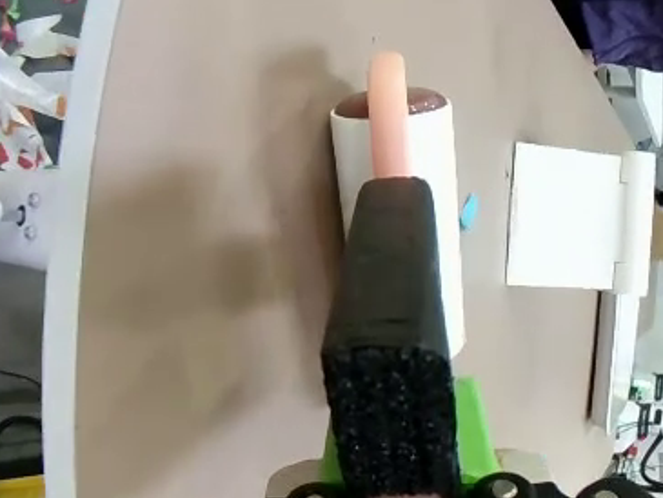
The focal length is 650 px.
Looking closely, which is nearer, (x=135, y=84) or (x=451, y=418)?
(x=451, y=418)

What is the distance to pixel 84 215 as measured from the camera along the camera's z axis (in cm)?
15.4

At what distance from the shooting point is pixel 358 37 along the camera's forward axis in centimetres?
25.7

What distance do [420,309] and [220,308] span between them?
107 mm

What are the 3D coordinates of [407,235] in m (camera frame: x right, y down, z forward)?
(0.015, -0.003, 0.132)

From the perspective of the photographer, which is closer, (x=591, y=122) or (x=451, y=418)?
(x=451, y=418)

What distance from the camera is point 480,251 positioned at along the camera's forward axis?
0.398m

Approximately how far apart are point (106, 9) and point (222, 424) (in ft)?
0.418

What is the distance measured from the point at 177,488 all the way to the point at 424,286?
116 millimetres

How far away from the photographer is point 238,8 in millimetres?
194

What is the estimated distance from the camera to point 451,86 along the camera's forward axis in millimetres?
341

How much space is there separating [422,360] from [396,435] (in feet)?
0.043

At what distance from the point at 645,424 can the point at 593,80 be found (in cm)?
190.3

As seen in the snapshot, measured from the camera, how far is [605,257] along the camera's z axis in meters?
0.460

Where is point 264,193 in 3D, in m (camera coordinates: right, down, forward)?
(-0.022, -0.018, 0.215)

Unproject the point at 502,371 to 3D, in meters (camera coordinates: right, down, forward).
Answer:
(0.122, 0.089, 0.454)

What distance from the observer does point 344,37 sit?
0.246m

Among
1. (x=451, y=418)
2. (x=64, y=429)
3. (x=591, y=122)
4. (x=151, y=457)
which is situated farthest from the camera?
(x=591, y=122)

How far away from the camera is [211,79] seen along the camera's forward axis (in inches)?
7.41

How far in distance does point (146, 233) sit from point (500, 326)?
329 mm

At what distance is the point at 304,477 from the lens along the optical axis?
123 millimetres

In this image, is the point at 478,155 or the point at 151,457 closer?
the point at 151,457

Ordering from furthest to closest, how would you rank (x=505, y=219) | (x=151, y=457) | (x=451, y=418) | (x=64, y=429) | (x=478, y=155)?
(x=505, y=219)
(x=478, y=155)
(x=151, y=457)
(x=64, y=429)
(x=451, y=418)
